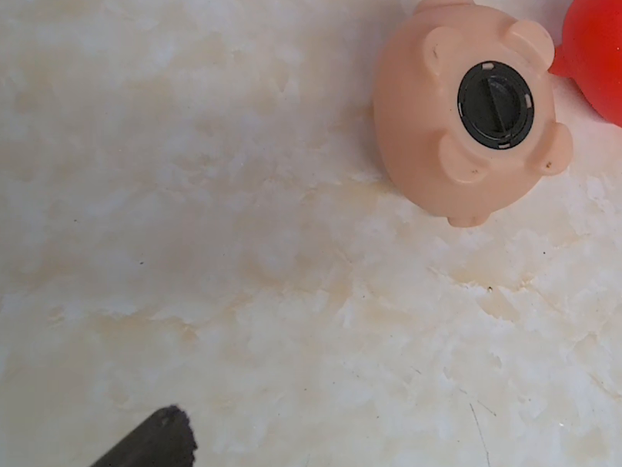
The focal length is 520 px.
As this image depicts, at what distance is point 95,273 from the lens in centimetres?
31.5

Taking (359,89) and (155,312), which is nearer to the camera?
(155,312)

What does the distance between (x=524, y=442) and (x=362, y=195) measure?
6.55 inches

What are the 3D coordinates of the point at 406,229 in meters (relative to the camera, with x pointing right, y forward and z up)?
(0.062, 0.326, 0.003)

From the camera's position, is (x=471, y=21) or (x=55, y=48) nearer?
(x=471, y=21)

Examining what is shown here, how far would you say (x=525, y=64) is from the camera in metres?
0.246

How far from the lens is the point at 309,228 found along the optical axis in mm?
324

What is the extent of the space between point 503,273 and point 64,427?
0.799ft

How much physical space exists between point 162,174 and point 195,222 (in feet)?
0.109

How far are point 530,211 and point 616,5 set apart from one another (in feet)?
0.449

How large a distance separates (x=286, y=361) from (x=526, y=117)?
0.180m

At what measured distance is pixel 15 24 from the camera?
1.132 ft

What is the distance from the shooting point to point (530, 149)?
24.4 centimetres

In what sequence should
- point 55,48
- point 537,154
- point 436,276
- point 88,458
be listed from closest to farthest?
point 537,154
point 88,458
point 436,276
point 55,48

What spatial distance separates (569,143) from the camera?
24.1 cm

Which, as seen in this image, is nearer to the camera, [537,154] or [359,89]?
[537,154]

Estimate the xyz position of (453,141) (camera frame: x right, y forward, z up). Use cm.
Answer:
(6.8, 23.6, 4.1)

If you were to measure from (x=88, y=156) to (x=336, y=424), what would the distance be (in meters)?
0.197

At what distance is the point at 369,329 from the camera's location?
0.312 metres

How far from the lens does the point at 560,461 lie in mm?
299

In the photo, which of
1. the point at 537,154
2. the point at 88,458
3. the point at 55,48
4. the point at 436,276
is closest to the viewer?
the point at 537,154

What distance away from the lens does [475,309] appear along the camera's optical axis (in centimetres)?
31.6

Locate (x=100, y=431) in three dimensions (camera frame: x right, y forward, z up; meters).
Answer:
(-0.095, 0.300, -0.086)
